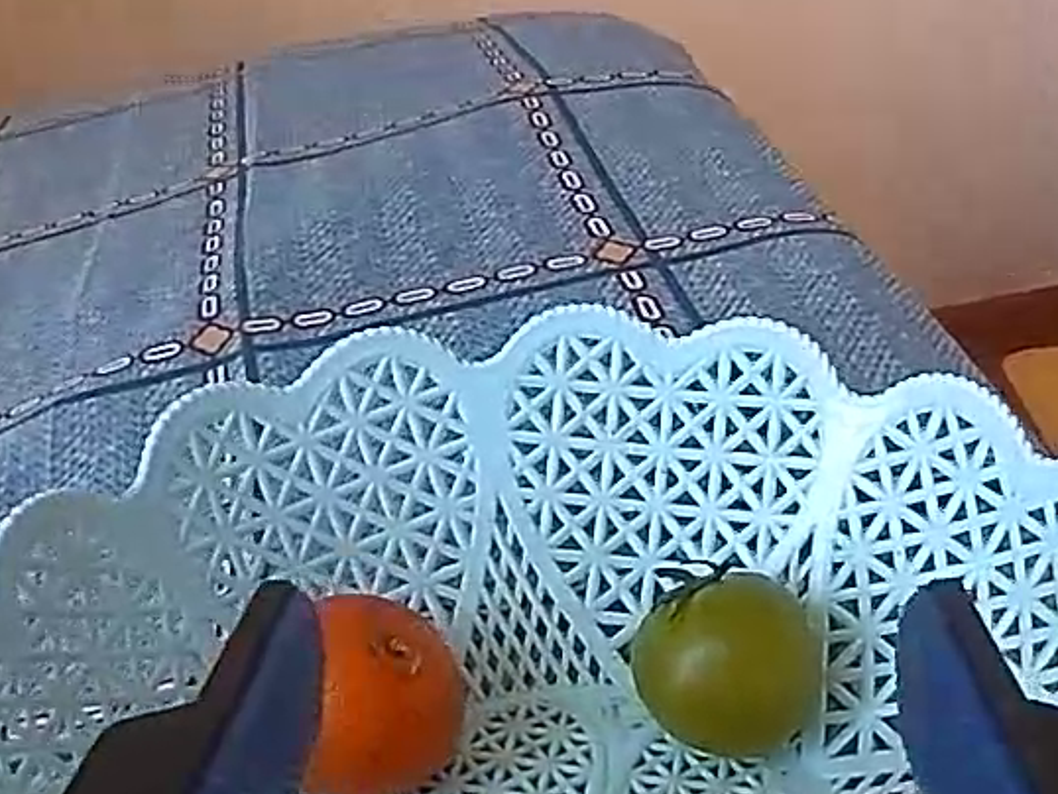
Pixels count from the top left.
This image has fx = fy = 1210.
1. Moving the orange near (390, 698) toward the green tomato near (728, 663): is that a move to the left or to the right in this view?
right
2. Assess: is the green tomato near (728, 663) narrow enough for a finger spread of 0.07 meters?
yes
